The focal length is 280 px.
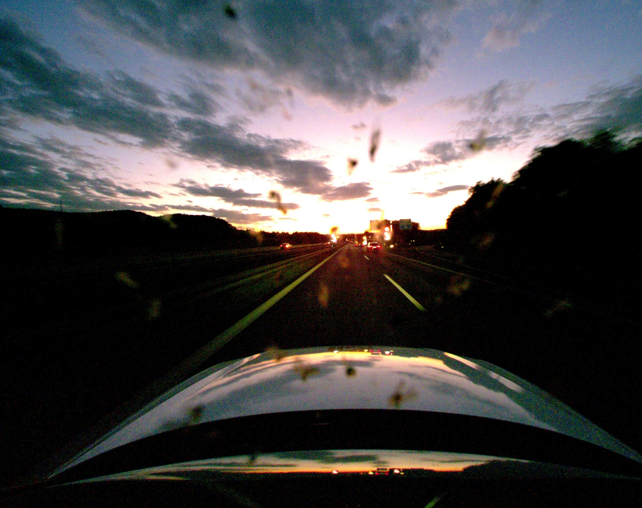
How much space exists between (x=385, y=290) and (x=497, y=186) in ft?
166

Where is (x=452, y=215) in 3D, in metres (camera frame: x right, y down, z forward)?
(32.20, -9.23, 65.65)

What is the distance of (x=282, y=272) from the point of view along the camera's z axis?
1333 centimetres

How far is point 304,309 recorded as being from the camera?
20.9 feet

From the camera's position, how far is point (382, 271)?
541 inches

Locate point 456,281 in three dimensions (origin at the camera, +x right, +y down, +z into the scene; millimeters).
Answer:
(5065, 1007, 10122)

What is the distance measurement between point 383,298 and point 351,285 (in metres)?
2.37

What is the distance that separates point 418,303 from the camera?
262 inches

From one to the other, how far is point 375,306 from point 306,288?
3.54 m

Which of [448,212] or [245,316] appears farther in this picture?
[448,212]

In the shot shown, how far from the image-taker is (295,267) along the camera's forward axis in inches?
599

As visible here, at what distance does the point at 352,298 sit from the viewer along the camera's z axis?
7.53m

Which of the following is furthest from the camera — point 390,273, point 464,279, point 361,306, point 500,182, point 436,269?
point 500,182

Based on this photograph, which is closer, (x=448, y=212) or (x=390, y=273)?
(x=390, y=273)

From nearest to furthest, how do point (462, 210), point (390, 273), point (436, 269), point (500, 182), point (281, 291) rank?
point (281, 291)
point (390, 273)
point (436, 269)
point (500, 182)
point (462, 210)

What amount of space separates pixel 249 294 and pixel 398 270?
859 cm

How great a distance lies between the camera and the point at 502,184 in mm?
46606

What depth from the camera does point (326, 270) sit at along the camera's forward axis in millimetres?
15191

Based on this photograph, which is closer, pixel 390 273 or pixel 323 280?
pixel 323 280

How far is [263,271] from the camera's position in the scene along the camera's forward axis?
32.2ft

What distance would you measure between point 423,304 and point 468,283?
3.96 m

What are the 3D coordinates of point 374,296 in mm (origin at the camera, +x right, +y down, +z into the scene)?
(1477, 1144, 7681)

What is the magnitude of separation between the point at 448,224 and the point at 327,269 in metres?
60.3
